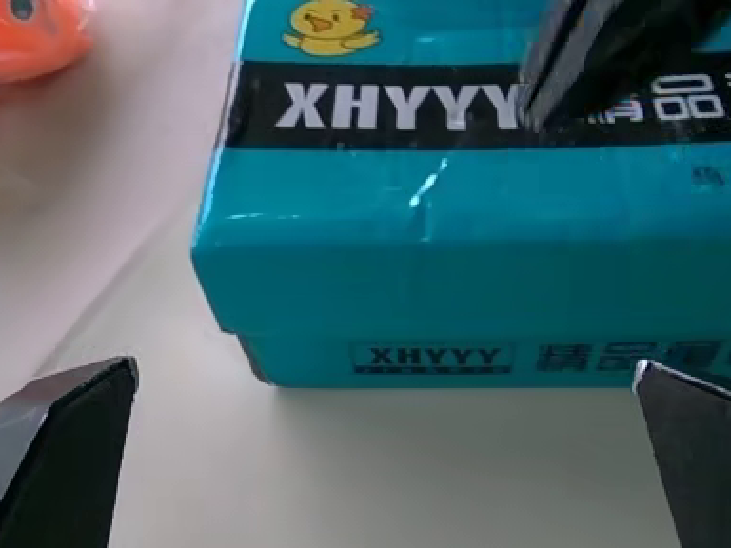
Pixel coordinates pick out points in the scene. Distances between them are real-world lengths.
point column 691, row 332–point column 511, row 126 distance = 7.2 cm
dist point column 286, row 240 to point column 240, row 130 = 4.2 cm
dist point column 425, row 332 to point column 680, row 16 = 9.6 cm
